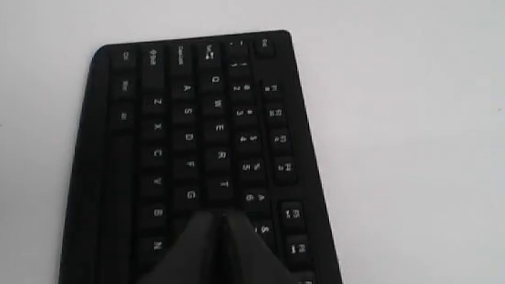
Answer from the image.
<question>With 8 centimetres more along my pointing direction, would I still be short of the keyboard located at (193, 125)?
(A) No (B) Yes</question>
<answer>(B) Yes</answer>
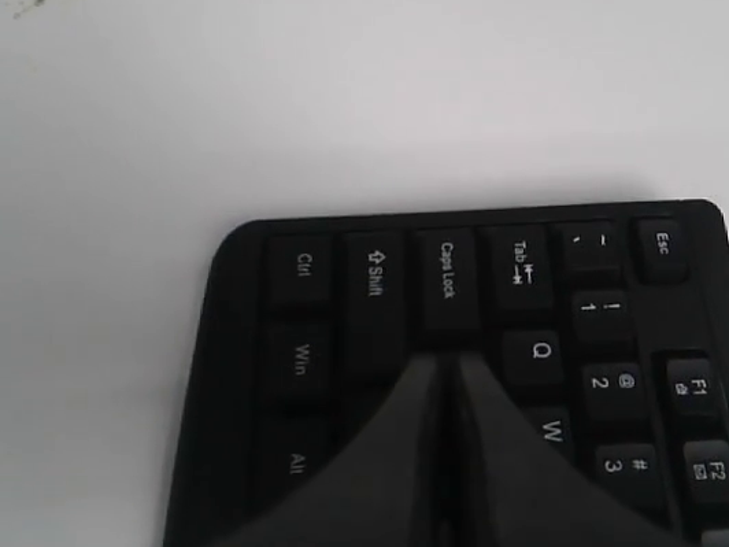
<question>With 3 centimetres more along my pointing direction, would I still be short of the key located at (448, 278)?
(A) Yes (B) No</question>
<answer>(A) Yes</answer>
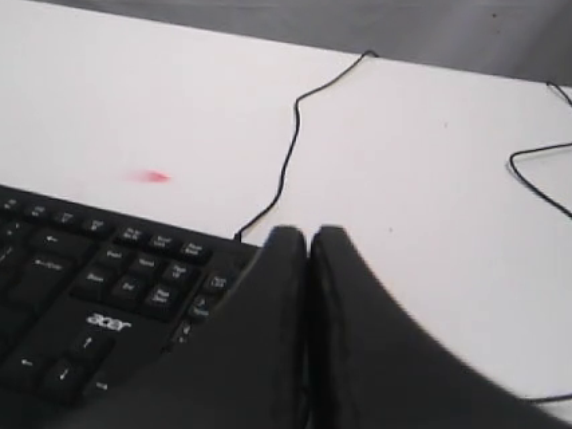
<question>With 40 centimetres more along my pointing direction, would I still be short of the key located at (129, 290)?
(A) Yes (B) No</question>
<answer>(B) No</answer>
